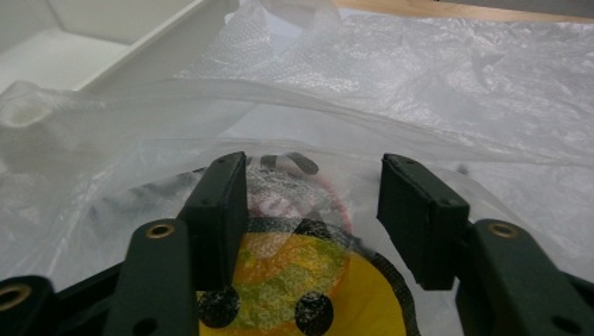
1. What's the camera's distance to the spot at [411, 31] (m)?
Approximately 0.317 meters.
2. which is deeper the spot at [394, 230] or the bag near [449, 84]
The bag near [449, 84] sits farther back.
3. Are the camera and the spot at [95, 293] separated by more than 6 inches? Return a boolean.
false
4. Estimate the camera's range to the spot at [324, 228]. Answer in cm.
The camera is 10.2 centimeters from the spot at [324, 228].
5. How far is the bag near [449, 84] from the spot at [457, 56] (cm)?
That's roughly 4.6 centimeters.
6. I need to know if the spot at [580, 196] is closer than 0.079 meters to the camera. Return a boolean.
false
